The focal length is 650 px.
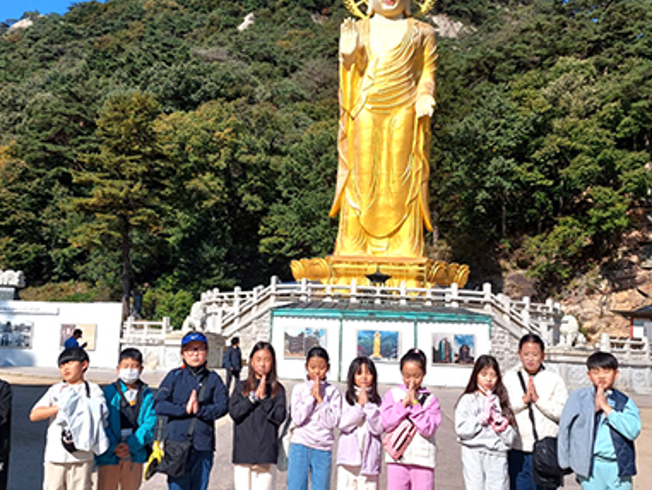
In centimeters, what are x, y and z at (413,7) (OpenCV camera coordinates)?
(265, -723, 2001)

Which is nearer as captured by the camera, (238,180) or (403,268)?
(403,268)

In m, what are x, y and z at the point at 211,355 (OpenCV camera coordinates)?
(-2.65, 2.55, 14.86)

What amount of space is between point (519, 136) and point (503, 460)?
2256 centimetres

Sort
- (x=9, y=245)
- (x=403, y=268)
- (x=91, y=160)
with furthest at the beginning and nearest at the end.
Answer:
(x=9, y=245) → (x=91, y=160) → (x=403, y=268)

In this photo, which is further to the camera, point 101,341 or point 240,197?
point 240,197

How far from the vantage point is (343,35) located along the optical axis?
17.8m

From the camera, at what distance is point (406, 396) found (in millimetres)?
3760

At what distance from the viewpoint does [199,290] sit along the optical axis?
25748mm

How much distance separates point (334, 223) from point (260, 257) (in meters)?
4.61

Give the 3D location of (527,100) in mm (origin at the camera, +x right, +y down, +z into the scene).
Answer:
(8019, -5748, 26168)

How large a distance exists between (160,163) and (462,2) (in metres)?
45.7

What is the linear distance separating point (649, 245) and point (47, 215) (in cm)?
2495

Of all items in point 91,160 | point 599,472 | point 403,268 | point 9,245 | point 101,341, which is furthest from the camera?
point 9,245

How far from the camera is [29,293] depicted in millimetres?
26815

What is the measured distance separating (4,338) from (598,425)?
44.1 feet

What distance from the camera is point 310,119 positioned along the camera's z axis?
36.6 m

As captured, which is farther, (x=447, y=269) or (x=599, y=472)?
(x=447, y=269)

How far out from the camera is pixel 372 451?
3.72 metres

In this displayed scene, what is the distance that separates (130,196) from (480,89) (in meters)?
16.4

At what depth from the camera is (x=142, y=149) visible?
912 inches

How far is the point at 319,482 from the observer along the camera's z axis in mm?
3764

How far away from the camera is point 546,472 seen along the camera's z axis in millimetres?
3697
